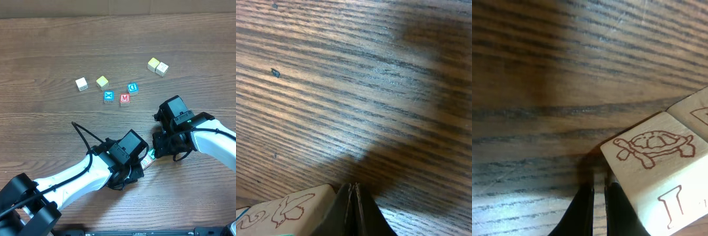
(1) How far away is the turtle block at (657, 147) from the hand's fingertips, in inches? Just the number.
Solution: 1.4
